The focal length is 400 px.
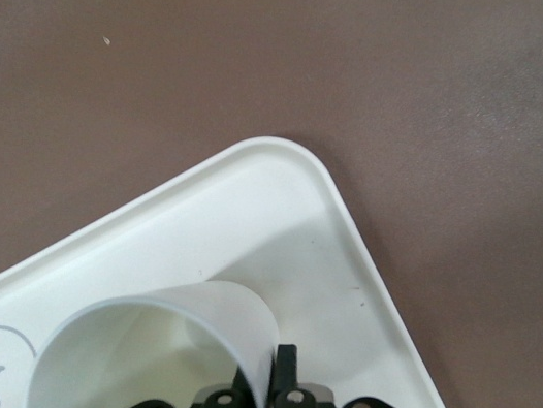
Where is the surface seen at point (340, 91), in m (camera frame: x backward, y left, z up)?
(-0.192, -0.033, 0.054)

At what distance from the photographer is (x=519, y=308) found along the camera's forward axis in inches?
6.94

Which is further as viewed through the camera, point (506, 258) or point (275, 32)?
point (275, 32)

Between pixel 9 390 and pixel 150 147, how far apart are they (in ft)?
0.52

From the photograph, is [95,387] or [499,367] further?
[499,367]

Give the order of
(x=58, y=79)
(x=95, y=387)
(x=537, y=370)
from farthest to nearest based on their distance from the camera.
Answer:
1. (x=58, y=79)
2. (x=537, y=370)
3. (x=95, y=387)

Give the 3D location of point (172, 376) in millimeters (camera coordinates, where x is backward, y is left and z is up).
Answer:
(-190, 47, -83)

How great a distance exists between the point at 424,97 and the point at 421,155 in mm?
27

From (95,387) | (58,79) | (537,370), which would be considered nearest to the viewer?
(95,387)

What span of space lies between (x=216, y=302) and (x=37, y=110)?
152mm

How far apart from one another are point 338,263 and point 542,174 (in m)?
0.10

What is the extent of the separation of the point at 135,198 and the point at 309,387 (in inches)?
5.24

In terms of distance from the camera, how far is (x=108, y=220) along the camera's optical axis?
208 mm

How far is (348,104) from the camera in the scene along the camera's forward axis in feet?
0.63

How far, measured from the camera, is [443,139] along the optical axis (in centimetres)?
18.3

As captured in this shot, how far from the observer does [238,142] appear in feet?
0.66

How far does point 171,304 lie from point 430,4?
17.3cm

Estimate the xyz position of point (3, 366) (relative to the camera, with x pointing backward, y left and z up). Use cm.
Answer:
(-22.7, 14.9, -9.1)

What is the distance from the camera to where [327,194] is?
0.617ft

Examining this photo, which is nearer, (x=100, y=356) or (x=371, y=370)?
(x=100, y=356)

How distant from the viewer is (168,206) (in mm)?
205

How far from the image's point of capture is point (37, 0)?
22.1 centimetres

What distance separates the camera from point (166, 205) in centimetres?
20.6
